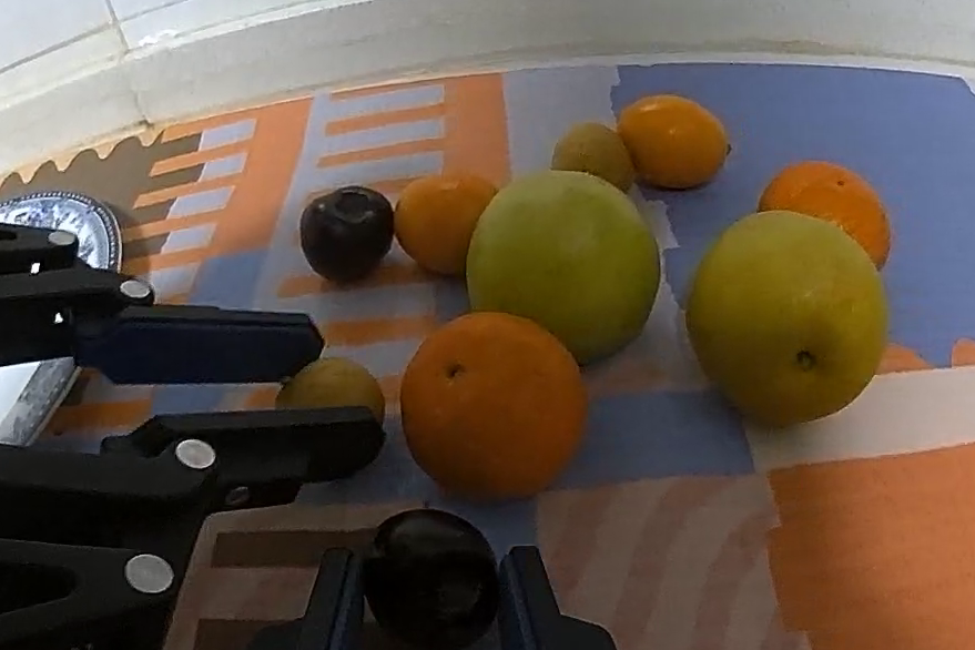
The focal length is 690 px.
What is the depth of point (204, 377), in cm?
15.7
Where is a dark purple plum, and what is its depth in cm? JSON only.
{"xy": [429, 579], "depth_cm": 11.8}
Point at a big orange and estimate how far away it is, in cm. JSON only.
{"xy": [491, 403], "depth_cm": 13.6}
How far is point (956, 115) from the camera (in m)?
0.23
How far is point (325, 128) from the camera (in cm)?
28.2
